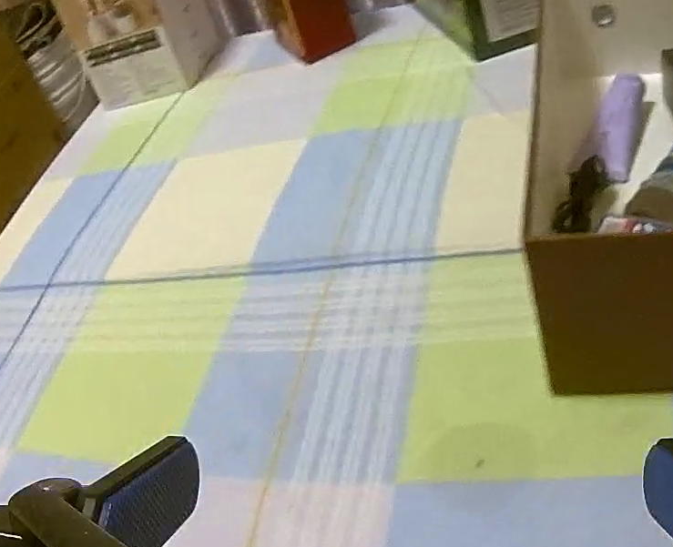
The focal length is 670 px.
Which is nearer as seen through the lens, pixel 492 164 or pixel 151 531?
pixel 151 531

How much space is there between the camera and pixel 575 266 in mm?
284

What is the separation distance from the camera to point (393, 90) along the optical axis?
65.3 cm

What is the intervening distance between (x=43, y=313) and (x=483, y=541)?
43.8 centimetres

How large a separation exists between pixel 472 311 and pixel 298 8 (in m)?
0.442

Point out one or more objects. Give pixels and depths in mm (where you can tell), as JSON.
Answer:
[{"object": "black cable", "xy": [581, 195]}, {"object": "purple tube", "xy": [617, 125], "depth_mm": 476}]

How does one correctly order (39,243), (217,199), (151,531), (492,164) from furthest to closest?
1. (39,243)
2. (217,199)
3. (492,164)
4. (151,531)

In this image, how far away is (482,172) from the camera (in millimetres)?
521

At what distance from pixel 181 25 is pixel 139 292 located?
395mm

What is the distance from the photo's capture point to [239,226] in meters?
0.568

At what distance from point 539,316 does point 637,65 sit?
1.146ft

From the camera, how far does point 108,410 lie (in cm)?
46.0

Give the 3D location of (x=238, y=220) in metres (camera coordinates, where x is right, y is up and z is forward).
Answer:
(-0.084, 0.044, 0.574)

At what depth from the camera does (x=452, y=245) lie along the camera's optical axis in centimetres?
47.2

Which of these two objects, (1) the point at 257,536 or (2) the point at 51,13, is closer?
(1) the point at 257,536

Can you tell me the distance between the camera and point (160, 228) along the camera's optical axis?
1.986 ft

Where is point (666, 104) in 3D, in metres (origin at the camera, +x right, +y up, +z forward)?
(0.267, 0.141, 0.502)

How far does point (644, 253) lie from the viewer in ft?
0.878
